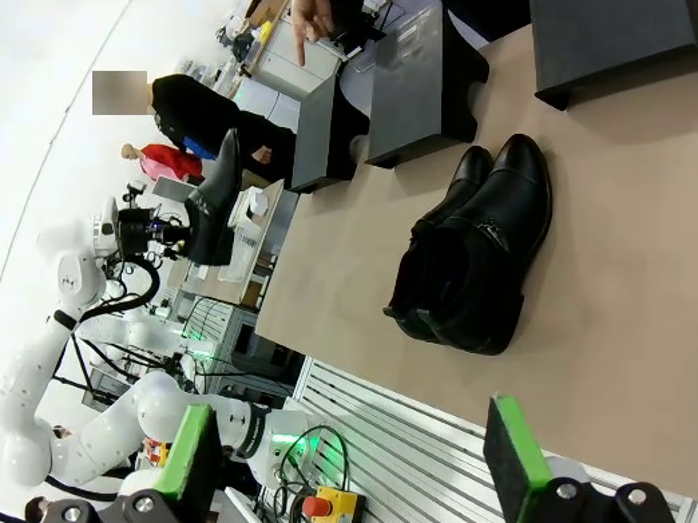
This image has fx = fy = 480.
1. What's the depth to the spot at column 687, row 266? In cm, please.
approx. 34.5cm
2. distance from camera to the spot at column 619, row 422? In cm, please.
approx. 35.2cm
3. Less than 100cm from the camera: is that where the spot at column 435, row 182 is?
yes
4. The spot at column 431, row 423 and the spot at column 341, row 286: which of them is farther from the lens?
the spot at column 341, row 286
